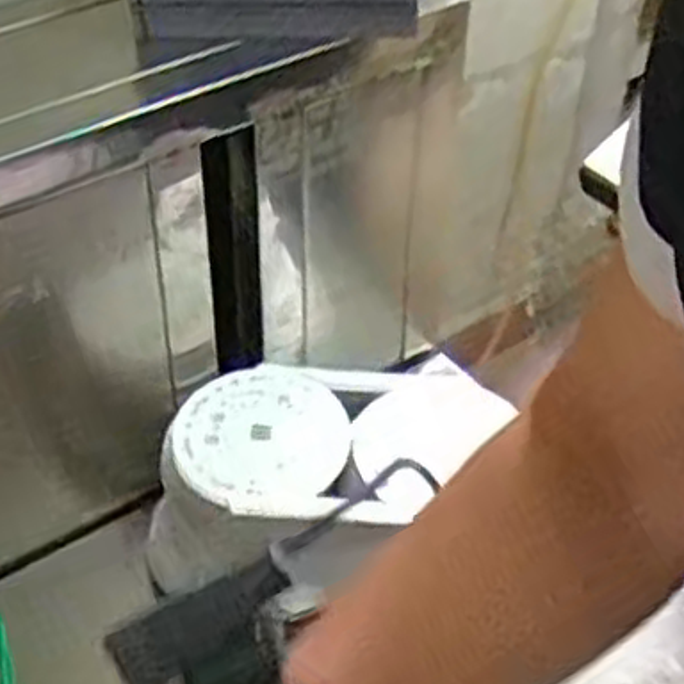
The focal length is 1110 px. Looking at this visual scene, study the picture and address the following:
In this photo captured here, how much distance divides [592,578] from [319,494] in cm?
21.2

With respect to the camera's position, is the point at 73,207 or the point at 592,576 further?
the point at 73,207

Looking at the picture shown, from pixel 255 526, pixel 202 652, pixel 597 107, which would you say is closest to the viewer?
pixel 202 652

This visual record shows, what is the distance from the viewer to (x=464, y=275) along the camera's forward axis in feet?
5.11

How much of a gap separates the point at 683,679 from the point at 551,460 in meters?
0.27

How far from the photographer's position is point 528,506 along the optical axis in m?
0.41

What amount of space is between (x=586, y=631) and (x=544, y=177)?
120.7 centimetres

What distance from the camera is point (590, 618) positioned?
0.41 meters

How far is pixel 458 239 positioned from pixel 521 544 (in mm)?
1107

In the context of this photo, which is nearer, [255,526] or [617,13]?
[255,526]

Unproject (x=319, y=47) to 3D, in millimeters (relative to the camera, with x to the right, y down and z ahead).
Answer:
(-11, -151, 560)

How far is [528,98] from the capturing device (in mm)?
1389

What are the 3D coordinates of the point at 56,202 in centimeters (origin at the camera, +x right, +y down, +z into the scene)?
(-13.8, -6.7, 52.4)

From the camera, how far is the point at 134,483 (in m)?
0.69

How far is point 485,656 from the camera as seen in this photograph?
408mm

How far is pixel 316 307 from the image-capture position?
0.68m

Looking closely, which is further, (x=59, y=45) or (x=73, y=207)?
(x=59, y=45)

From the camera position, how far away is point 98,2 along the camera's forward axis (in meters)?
0.59

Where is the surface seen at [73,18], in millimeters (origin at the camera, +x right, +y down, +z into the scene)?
(-147, -177, 588)

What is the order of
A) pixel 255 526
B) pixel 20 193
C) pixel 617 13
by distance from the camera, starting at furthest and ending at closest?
1. pixel 617 13
2. pixel 255 526
3. pixel 20 193

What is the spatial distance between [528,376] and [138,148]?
1.25 meters

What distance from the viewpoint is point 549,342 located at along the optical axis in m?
1.75

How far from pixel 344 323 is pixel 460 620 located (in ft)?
1.05
